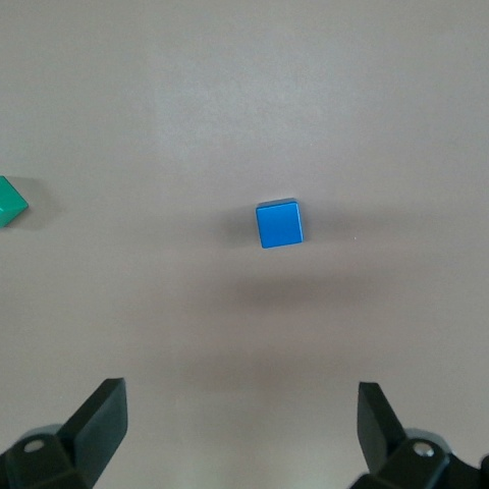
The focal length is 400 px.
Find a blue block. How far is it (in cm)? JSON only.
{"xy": [279, 216], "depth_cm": 46.0}
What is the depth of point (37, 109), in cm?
48.5
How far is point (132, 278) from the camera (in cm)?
53.2
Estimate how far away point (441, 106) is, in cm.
47.8
